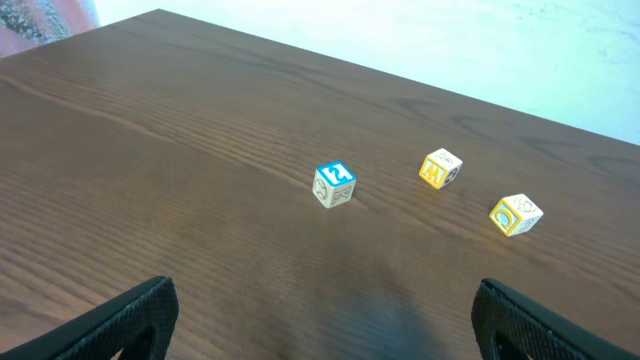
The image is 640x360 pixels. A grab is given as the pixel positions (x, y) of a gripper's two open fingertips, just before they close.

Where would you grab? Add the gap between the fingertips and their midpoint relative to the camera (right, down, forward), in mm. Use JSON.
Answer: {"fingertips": [[484, 204], [538, 233]], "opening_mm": 58, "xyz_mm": [196, 40, 337]}

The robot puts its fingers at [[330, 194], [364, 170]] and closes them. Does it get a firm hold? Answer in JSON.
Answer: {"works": false, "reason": "finger_hits_object"}

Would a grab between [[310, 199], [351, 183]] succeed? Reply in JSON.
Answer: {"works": true}

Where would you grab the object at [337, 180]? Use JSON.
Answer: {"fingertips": [[307, 201], [360, 188]]}

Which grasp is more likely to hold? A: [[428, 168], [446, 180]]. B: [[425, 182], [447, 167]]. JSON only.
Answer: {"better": "B", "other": "too_narrow"}

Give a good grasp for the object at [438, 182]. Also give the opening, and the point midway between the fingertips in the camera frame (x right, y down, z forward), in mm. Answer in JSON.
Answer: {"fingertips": [[416, 161], [458, 188]], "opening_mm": 56, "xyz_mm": [131, -7, 373]}

